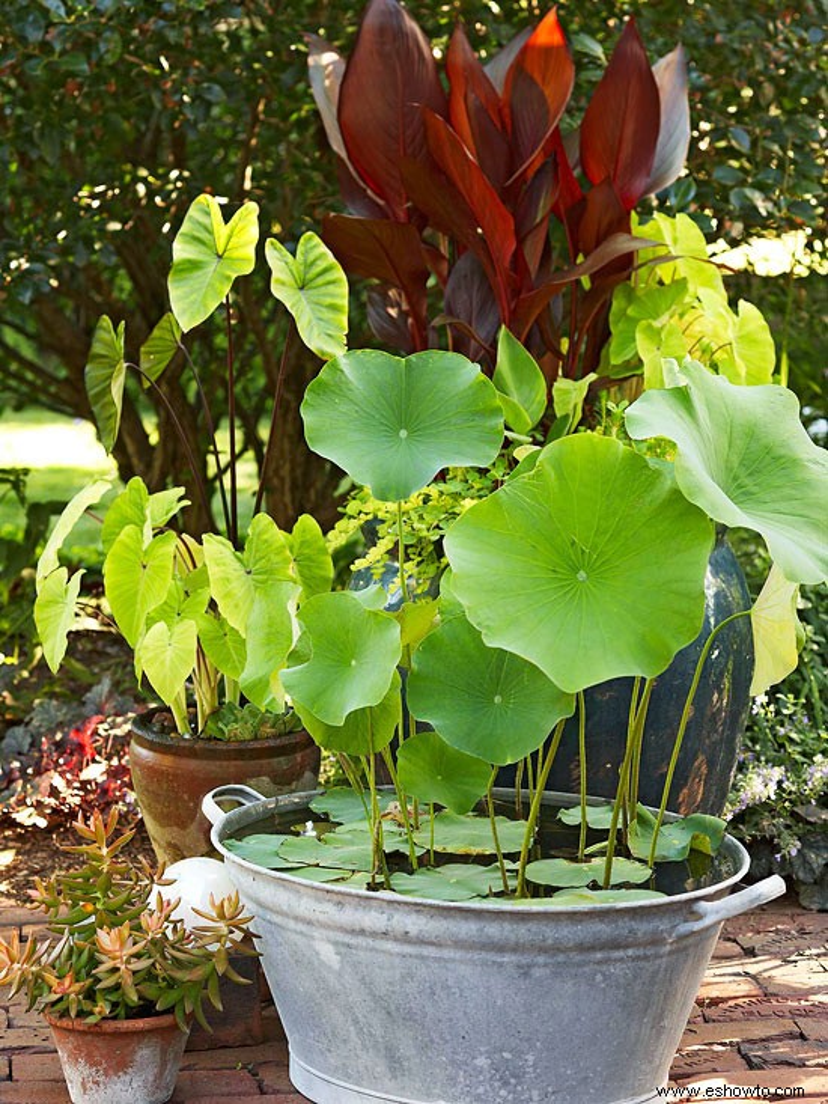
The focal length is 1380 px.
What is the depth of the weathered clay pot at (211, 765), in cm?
249.0
